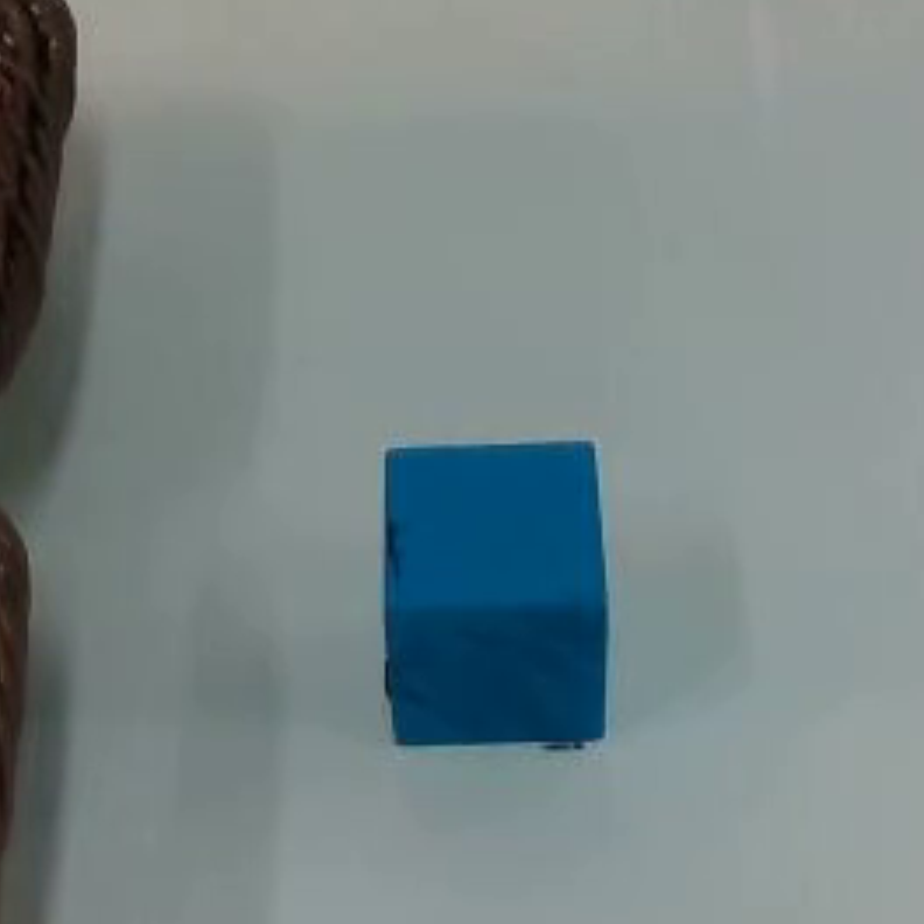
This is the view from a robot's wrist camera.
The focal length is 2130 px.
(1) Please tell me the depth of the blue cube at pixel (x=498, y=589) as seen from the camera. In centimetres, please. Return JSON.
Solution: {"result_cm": 45.3}
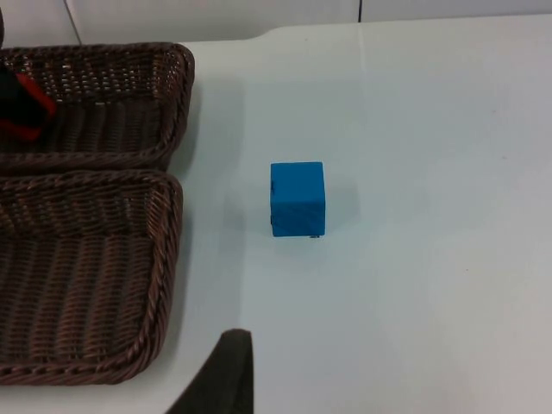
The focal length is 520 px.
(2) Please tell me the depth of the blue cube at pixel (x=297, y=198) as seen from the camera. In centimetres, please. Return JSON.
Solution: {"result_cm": 45.2}
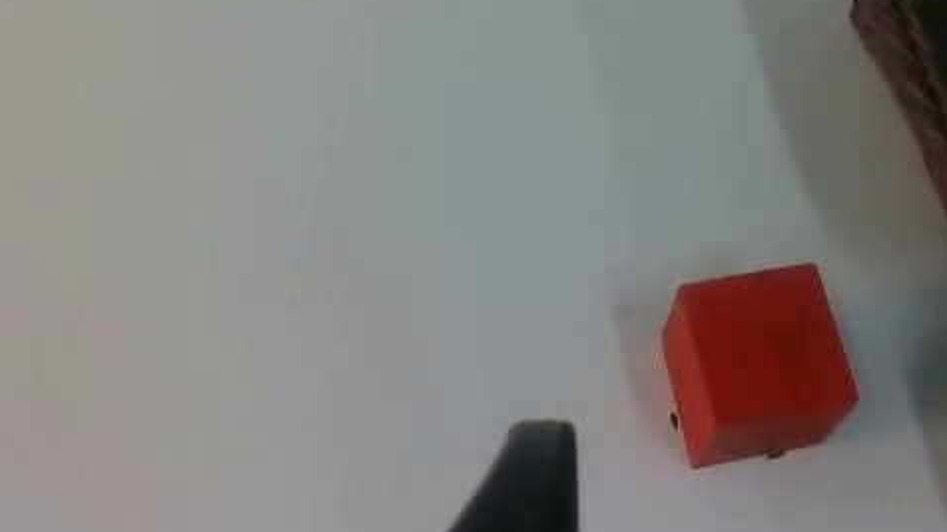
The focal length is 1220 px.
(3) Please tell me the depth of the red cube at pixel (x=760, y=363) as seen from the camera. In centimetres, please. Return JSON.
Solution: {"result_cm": 39.1}
